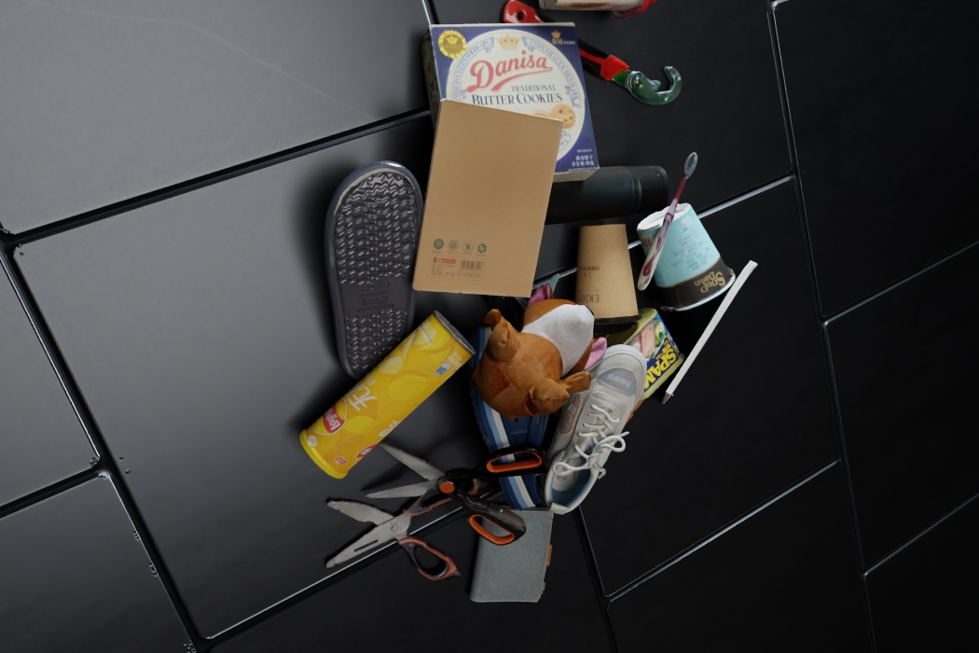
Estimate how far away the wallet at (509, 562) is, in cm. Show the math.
Edges: (516, 511), (516, 602)
Actual size across the line of sight: about 12.3 cm
Size in the image = 602 - 511 = 91 px
Focal length: about 860 px
Distance from the camera = focal length * actual size / size in the image = 860 * 12.3 / 91 = 116.2 cm
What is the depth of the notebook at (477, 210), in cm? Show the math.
Edges: (498, 108), (468, 294)
Actual size across the line of sight: about 20.8 cm
Size in the image = sqrt((498 - 468)^2 + (294 - 108)^2) = 188 px
Distance from the camera = focal length * actual size / size in the image = 860 * 20.8 / 188 = 95.1 cm
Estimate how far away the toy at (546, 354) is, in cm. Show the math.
Edges: (482, 352), (604, 352)
Actual size across the line of sight: about 14.2 cm
Size in the image = 604 - 482 = 122 px
Distance from the camera = focal length * actual size / size in the image = 860 * 14.2 / 122 = 100.1 cm
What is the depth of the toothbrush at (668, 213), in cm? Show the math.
Edges: (694, 152), (640, 290)
Actual size across the line of sight: about 19.0 cm
Size in the image = sqrt((694 - 640)^2 + (290 - 152)^2) = 148 px
Distance from the camera = focal length * actual size / size in the image = 860 * 19.0 / 148 = 110.4 cm
